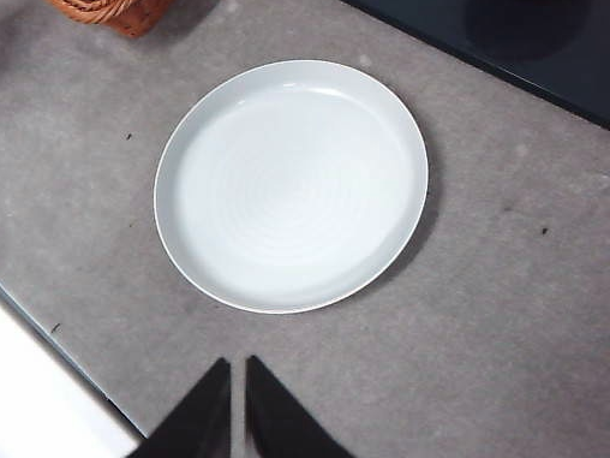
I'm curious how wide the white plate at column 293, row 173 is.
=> 18 cm
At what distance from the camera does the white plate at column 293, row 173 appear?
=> 38 cm
